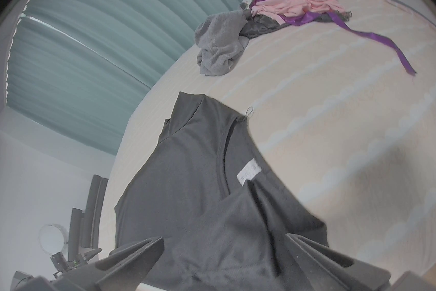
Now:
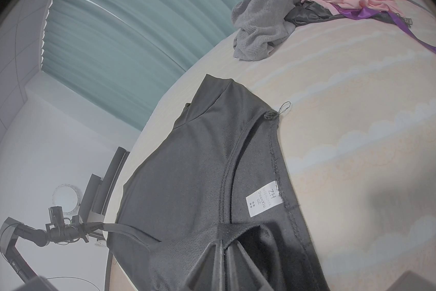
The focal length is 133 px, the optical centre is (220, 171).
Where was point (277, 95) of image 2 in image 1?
[242, 103]
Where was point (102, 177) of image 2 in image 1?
[83, 209]
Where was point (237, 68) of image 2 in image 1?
[204, 83]
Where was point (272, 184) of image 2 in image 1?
[252, 161]
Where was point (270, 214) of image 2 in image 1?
[255, 179]
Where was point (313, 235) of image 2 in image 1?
[285, 183]
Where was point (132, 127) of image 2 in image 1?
[104, 152]
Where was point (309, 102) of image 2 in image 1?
[265, 104]
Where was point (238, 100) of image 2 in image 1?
[214, 111]
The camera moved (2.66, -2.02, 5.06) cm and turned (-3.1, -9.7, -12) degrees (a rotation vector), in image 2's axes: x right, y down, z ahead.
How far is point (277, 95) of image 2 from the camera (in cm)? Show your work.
Match in image 1: (242, 103)
Lens distortion: too large to triangulate
Depth by eye ≈ 14.6 cm
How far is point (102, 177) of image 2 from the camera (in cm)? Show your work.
Match in image 1: (83, 209)
Lens distortion: too large to triangulate
Depth by eye ≈ 176.2 cm
